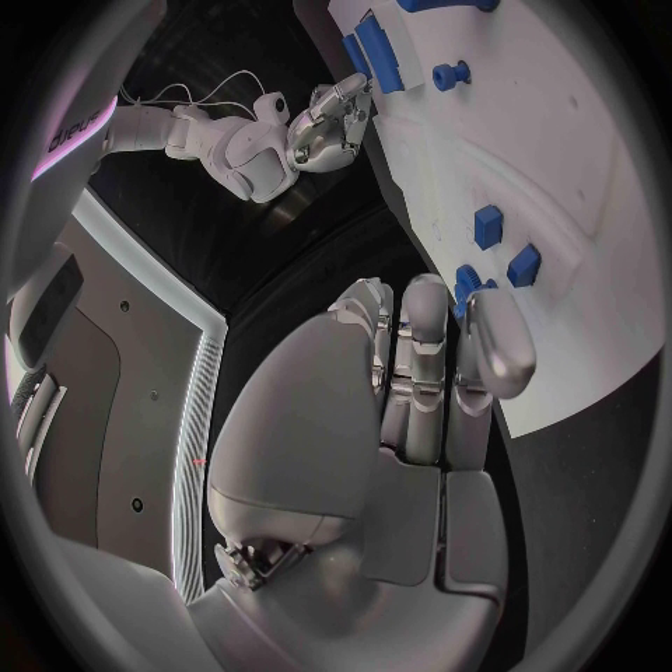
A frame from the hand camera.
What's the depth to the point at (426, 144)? 5.6 inches.
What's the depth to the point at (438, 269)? 12.0 inches.
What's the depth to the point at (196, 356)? 48.0 inches.
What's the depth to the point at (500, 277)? 4.9 inches.
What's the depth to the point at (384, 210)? 34.0 inches.
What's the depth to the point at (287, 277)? 44.7 inches.
